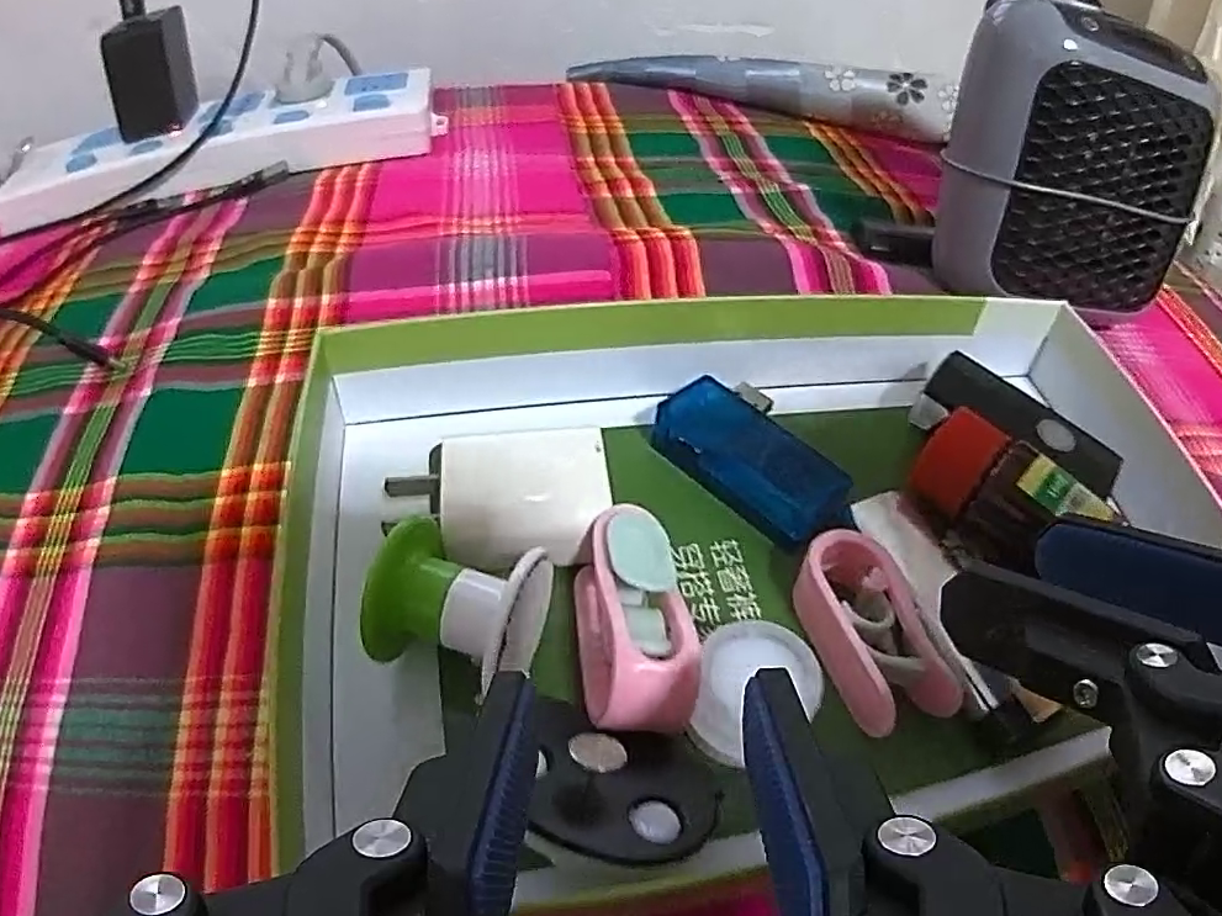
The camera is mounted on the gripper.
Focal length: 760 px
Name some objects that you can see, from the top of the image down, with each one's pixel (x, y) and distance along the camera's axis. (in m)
white power adapter: [502, 497], 0.169 m
pink plastic clip: [852, 561], 0.173 m
white round cap: [733, 654], 0.150 m
pink plastic clip: [625, 687], 0.136 m

